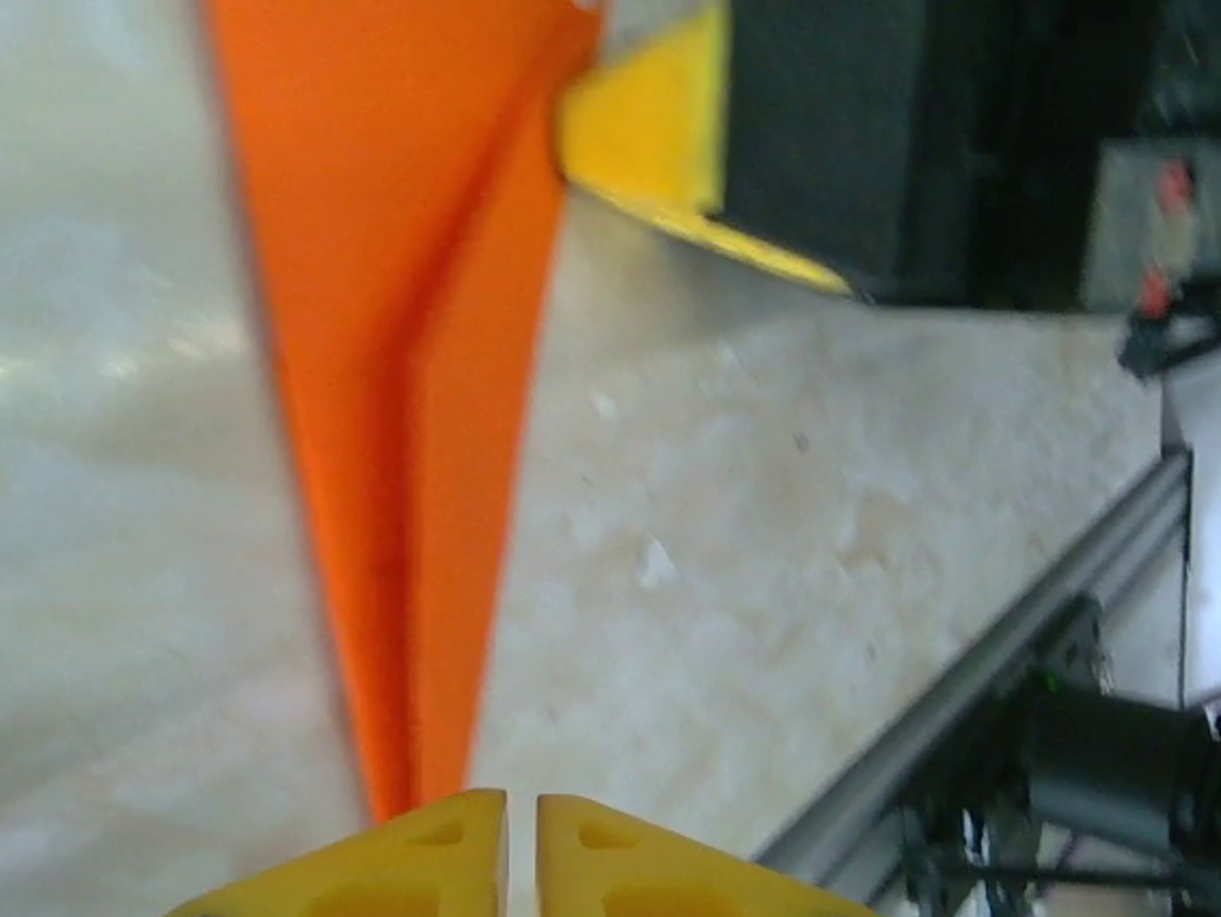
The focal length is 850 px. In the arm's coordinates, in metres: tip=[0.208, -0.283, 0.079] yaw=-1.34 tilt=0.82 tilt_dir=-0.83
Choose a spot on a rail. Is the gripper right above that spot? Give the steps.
Rail: pixel (1002, 657)
Spot straight below the gripper: (255, 702)
Offset right in the picture ≈ 0.332 m
Offset up in the picture ≈ -0.045 m, after correcting for the viewing angle (in raw pixels, the point is above the landing spot)
Picture right, in the arm's axes = (cos(yaw), sin(yaw)) = (cos(-1.34), sin(-1.34)) = (0.229, -0.973)
Picture up, in the arm's axes = (-sin(yaw), cos(yaw)) = (0.973, 0.229)
Move = offset right * picture right + offset up * picture up = 0.332 * (0.229, -0.973) + (-0.045) * (0.973, 0.229) = (0.032, -0.333) m
Target = tip + move = (0.208, -0.283) + (0.032, -0.333) = (0.240, -0.616) m
Distance to move = sqrt(0.032^2 + (-0.333)^2) = 0.335 m
Lined up (within 0.02 m)? 0.335 >= 0.02, so no
